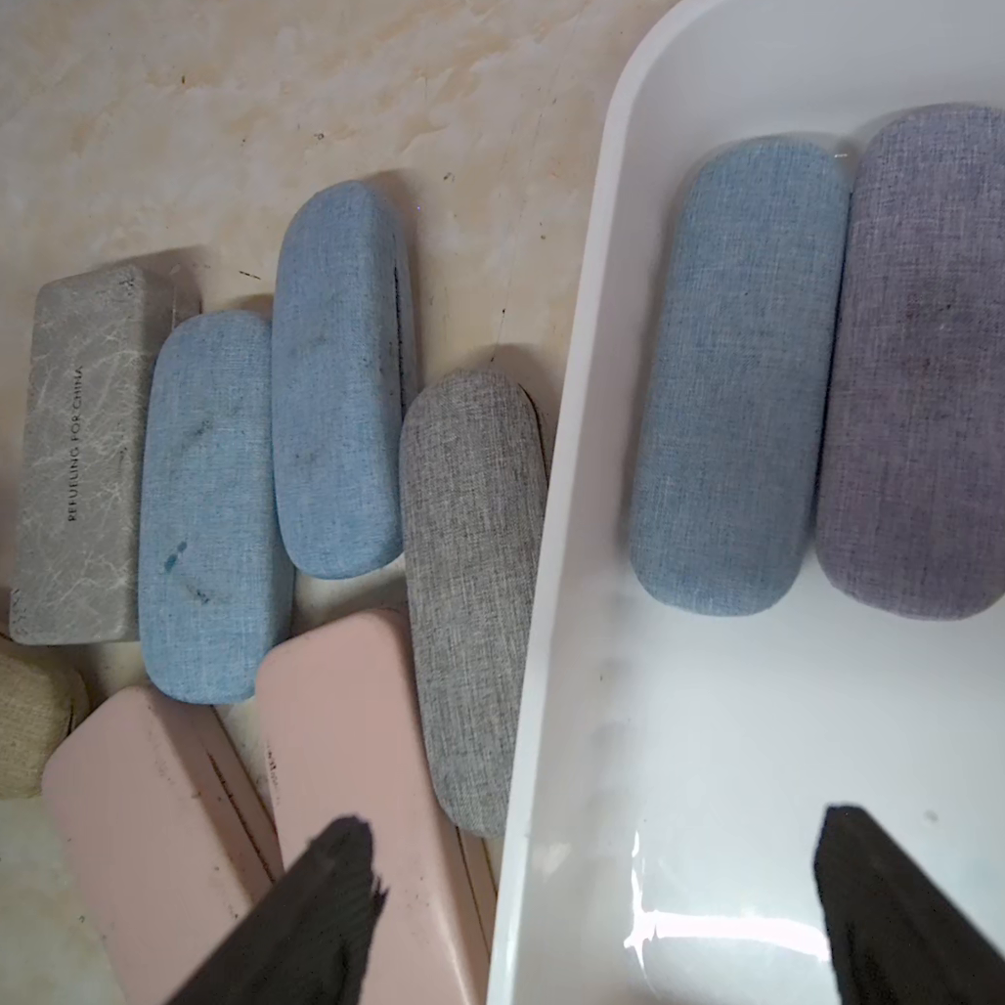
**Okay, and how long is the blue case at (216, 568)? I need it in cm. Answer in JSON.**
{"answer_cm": 16}

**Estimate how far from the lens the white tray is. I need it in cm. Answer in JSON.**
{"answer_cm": 25}

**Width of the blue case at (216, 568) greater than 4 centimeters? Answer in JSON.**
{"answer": true}

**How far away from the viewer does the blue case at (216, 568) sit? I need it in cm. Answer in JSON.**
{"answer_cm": 28}

